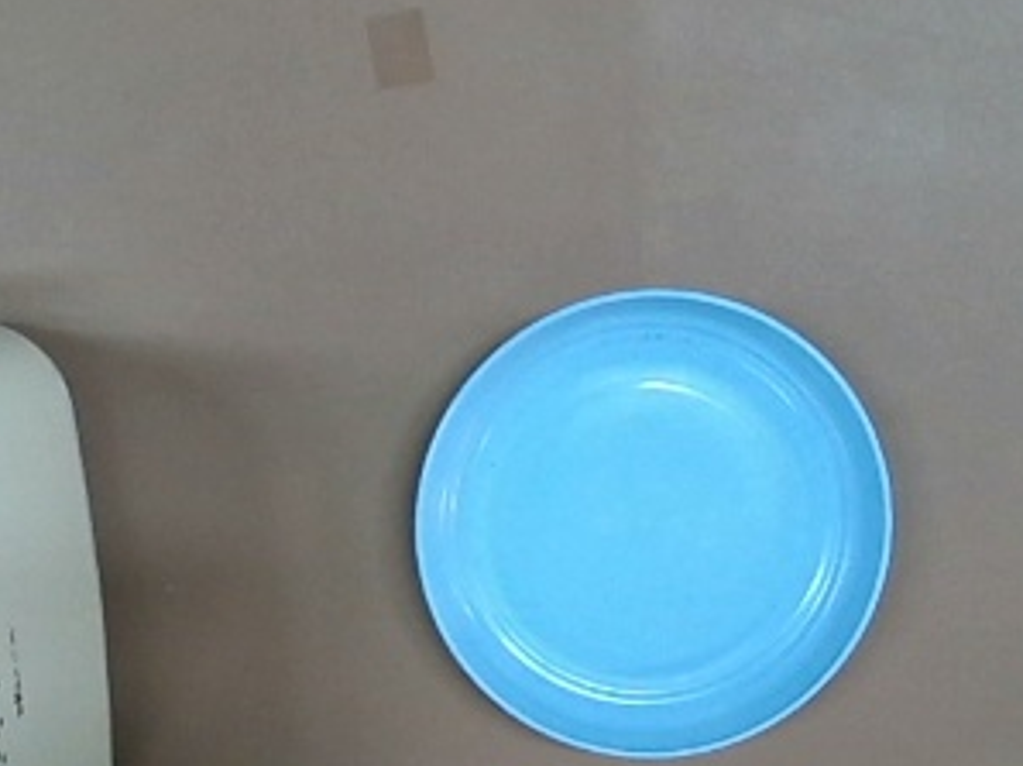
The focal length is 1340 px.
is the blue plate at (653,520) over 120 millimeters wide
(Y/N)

Y

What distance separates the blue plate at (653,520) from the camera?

I'd say 57 centimeters.

